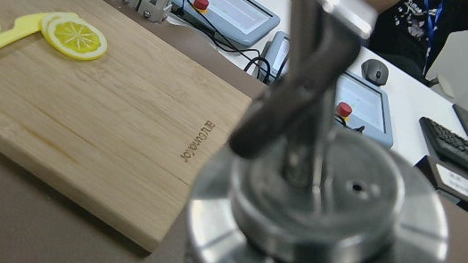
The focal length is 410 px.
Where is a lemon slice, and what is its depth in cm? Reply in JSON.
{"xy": [68, 33], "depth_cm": 41.7}
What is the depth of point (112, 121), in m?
0.373
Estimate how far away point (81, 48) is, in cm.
41.3
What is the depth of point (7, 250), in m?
0.269
